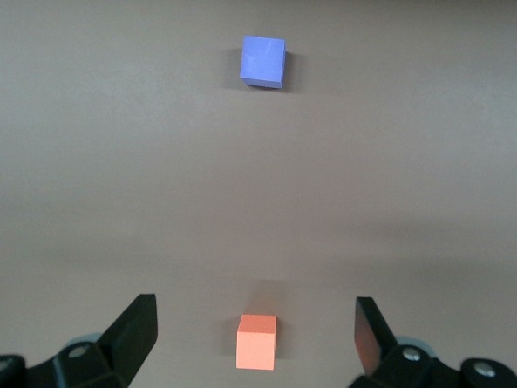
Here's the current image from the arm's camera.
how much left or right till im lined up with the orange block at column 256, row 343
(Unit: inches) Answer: 1.0 left
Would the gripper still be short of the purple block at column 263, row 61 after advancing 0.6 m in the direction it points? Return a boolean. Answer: false
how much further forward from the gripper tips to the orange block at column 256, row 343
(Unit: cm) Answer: 34.7
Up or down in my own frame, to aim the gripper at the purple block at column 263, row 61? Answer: up
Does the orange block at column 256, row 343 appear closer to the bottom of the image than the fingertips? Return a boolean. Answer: true
